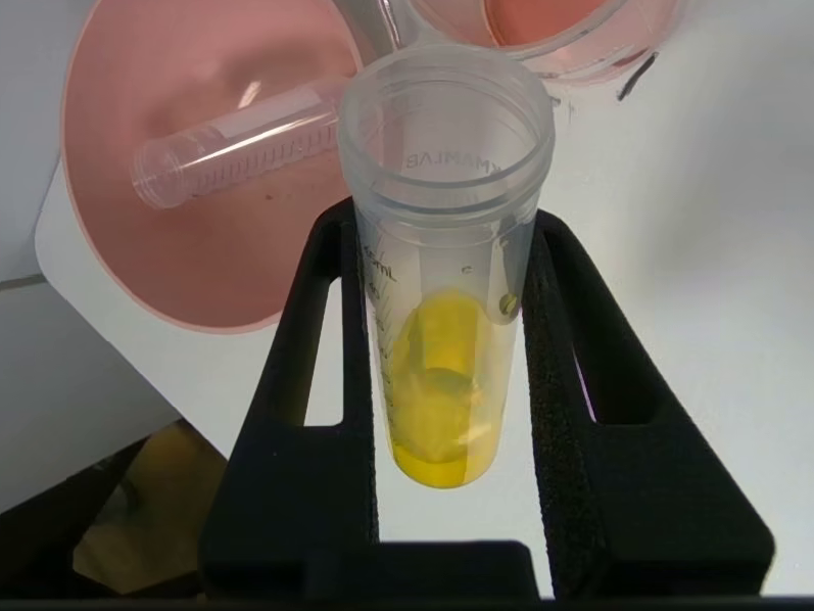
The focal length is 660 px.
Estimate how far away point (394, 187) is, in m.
0.102
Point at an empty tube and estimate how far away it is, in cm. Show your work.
Location: (235, 158)
Edges: (234, 113), (257, 177)
Span in pixels = √((257 - 234)² + (177 - 113)²) = 68 px
True span ≈ 3.1 cm
Depth = focal length · true span / span in pixels = 660 · 3.1 / 68 = 30.1 cm
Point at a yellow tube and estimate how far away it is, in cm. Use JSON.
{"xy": [444, 261], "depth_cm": 10.8}
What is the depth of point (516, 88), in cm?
11.1
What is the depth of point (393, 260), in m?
0.111
